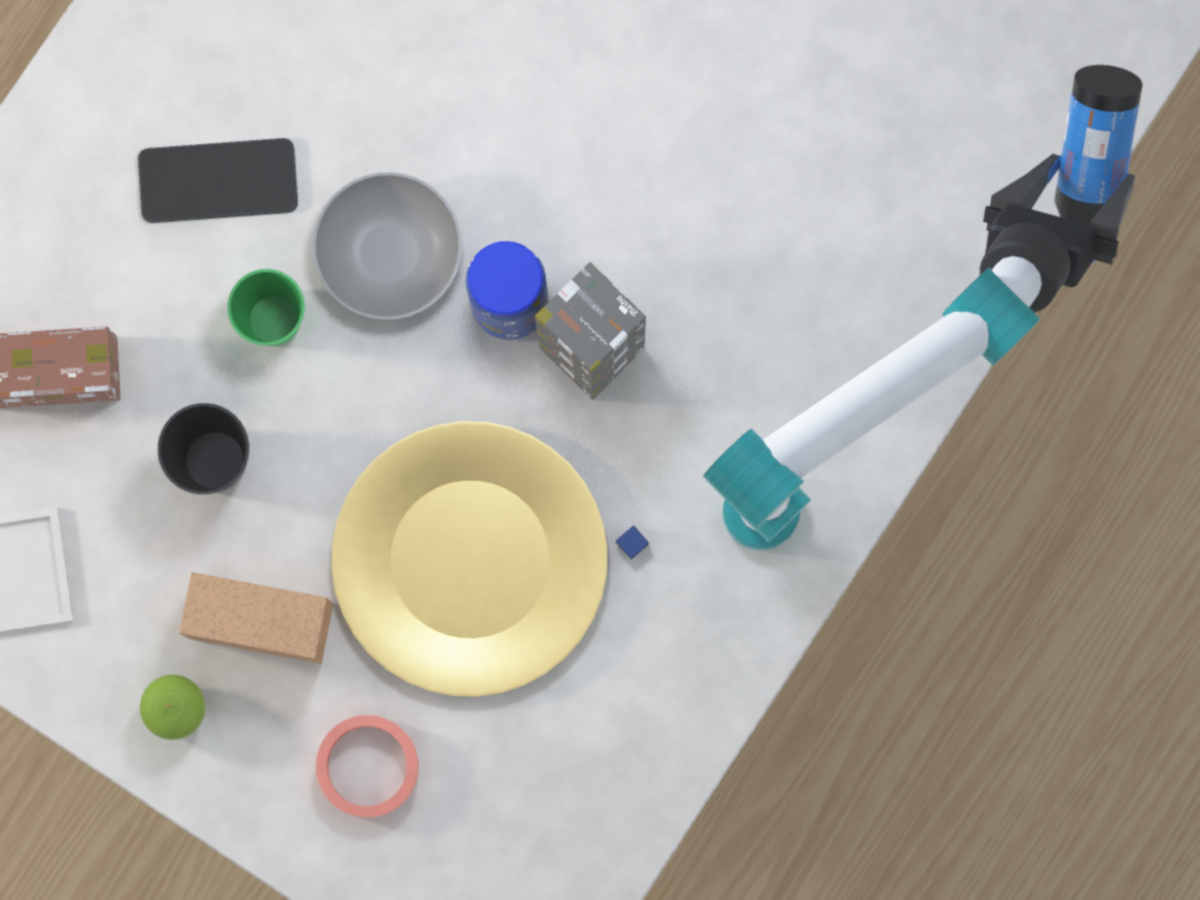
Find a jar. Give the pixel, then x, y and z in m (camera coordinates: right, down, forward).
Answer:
[506,289], at (-0.087, -0.149, 3.460)

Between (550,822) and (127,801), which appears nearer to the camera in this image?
(550,822)

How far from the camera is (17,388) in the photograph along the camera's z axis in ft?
11.598

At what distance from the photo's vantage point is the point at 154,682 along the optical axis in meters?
3.531

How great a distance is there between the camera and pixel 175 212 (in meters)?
3.616

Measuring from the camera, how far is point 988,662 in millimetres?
4458

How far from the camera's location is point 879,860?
14.541 ft

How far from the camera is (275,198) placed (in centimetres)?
361.7

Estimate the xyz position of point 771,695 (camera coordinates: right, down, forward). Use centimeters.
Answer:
(16.4, 23.5, 356.9)

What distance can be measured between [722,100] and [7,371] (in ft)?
2.417

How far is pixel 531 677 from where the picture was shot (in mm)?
3554

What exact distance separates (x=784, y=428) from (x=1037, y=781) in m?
1.515

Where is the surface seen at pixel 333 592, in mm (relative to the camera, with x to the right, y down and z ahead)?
(-256, 137, 3582)

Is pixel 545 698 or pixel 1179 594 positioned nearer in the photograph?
pixel 545 698

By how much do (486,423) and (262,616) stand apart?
0.288m

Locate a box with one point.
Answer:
[591,330]

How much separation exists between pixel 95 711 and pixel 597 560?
0.501 meters

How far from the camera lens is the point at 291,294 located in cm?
357.6
